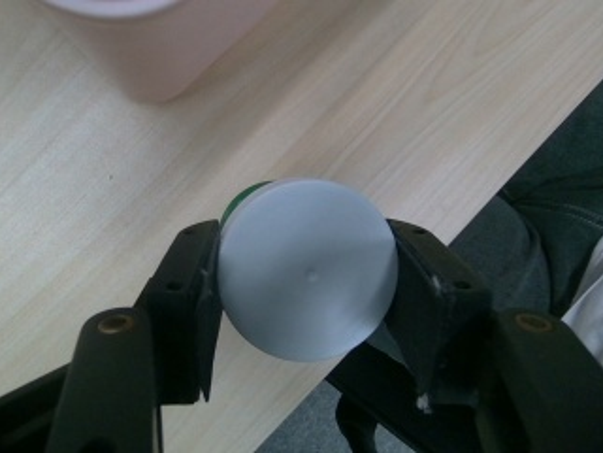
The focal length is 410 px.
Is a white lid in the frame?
Yes.
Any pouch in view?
No.
